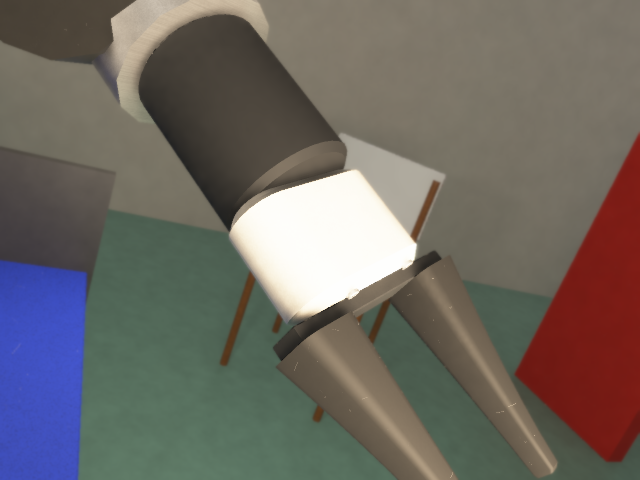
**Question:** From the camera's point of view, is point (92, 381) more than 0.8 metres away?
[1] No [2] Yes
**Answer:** [2]

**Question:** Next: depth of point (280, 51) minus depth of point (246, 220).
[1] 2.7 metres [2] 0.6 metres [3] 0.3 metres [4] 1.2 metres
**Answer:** [1]

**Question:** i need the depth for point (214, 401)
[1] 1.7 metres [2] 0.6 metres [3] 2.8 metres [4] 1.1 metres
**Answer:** [1]

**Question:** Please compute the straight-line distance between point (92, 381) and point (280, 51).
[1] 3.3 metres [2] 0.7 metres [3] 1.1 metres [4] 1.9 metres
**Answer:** [4]

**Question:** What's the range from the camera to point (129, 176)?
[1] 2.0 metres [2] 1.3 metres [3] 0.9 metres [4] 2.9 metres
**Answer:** [4]

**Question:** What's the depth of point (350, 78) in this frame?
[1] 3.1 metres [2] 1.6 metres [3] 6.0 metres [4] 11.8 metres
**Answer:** [1]

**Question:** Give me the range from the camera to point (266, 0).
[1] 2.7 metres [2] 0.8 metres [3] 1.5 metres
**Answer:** [1]

